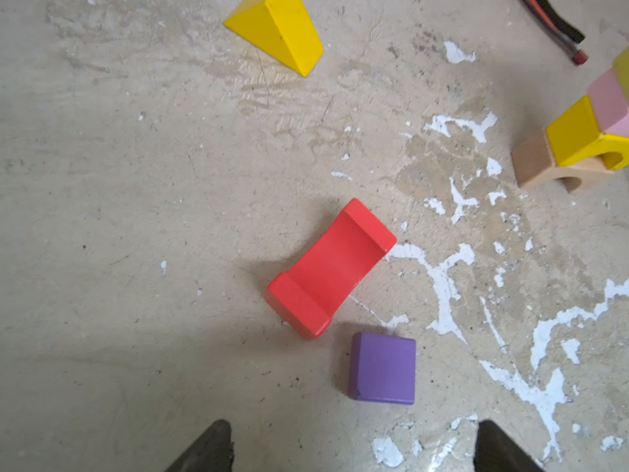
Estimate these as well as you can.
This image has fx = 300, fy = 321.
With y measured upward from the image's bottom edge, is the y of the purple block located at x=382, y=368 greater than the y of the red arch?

no

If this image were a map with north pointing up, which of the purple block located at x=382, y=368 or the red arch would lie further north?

the red arch

